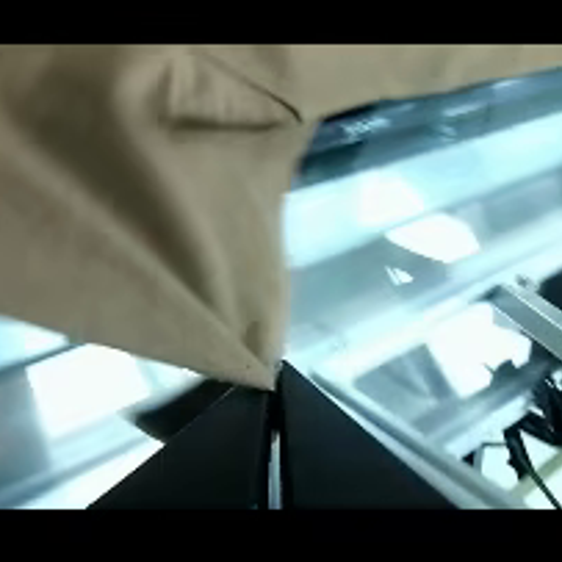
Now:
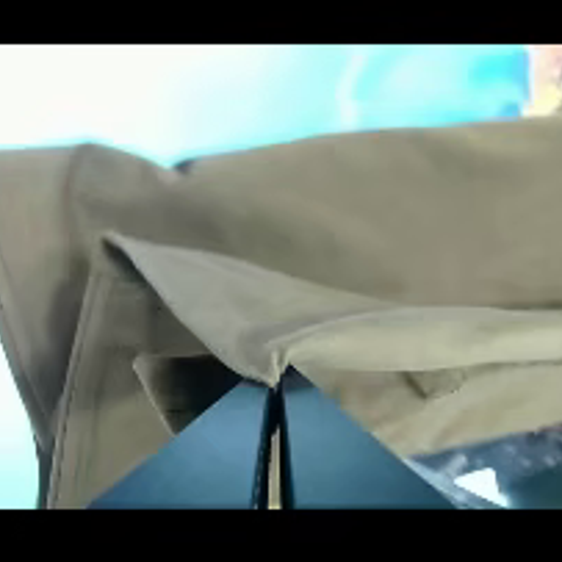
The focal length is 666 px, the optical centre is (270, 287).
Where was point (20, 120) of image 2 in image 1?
out of view
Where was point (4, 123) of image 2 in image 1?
out of view
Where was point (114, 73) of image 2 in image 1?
out of view
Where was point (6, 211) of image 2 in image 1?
out of view
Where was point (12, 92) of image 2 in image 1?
out of view
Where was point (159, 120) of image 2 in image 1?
out of view
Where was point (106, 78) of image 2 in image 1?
out of view
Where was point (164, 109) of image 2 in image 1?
out of view
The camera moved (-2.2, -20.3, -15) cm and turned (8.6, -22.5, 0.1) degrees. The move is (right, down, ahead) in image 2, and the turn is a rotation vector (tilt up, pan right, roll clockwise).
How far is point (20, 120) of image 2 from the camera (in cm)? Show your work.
In image 1: out of view, so can't triangulate
Depth ≈ 28.5 cm
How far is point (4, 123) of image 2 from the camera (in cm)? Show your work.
In image 1: out of view, so can't triangulate
Depth ≈ 28.4 cm
